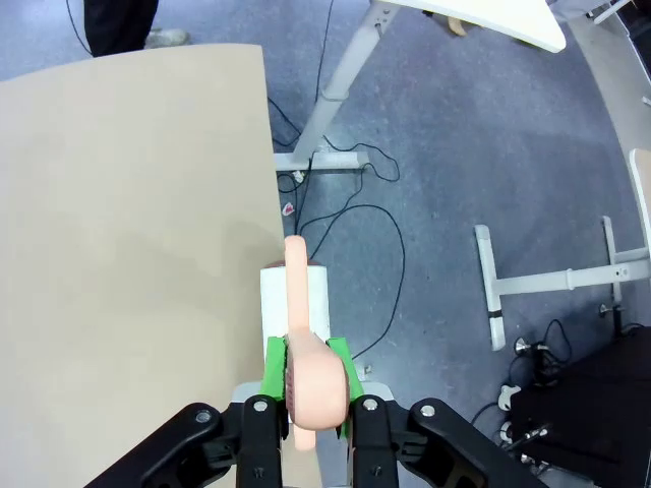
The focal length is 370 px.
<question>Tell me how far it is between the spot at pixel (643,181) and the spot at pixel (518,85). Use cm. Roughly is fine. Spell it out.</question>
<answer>one hundred thirty-six centimetres</answer>
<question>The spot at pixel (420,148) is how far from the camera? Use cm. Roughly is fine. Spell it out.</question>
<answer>one hundred forty-three centimetres</answer>
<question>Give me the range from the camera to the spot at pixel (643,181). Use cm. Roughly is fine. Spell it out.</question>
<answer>sixty-three centimetres</answer>
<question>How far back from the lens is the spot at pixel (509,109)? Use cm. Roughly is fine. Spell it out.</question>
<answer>one hundred sixty-five centimetres</answer>
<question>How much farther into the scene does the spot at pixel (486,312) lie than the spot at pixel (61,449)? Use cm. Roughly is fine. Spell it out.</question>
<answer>one hundred seventeen centimetres</answer>
